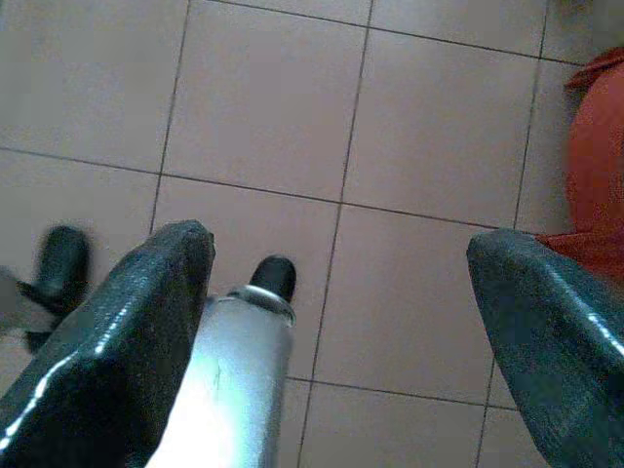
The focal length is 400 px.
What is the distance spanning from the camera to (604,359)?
5.6 centimetres

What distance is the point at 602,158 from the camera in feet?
1.744

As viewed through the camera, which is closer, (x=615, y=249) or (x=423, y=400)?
(x=615, y=249)

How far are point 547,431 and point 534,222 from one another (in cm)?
67.8

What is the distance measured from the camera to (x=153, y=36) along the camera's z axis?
0.646 meters

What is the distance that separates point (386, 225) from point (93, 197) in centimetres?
48.8

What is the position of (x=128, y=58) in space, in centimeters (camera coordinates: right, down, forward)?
(-30.6, -28.0, 64.6)

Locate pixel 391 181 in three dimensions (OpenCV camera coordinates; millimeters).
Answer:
(131, -76, 657)

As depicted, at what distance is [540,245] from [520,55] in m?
0.714

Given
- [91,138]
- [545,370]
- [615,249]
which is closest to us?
[545,370]

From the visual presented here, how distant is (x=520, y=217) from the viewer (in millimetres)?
659

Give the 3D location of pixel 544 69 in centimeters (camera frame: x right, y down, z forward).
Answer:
(39.0, -26.5, 65.8)

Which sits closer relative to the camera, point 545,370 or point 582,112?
point 545,370

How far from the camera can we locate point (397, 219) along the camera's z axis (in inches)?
25.73

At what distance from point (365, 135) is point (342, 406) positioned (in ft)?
1.494

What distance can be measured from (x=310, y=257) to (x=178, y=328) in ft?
1.915

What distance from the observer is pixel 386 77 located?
65.4 cm

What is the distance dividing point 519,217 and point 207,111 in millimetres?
551

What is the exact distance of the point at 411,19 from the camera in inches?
25.71

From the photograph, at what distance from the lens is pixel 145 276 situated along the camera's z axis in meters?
0.067

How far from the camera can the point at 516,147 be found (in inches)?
25.98

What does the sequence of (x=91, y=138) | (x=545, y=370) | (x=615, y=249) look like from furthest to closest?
(x=91, y=138)
(x=615, y=249)
(x=545, y=370)

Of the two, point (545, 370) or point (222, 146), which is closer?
point (545, 370)
